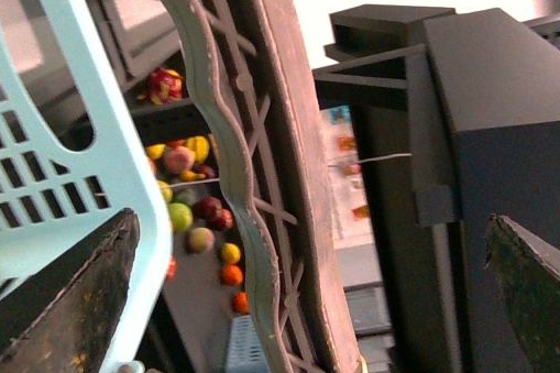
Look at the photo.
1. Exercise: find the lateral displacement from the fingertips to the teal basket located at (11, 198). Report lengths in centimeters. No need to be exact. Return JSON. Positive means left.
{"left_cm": 18}
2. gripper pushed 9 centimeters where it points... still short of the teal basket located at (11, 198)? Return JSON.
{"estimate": true}
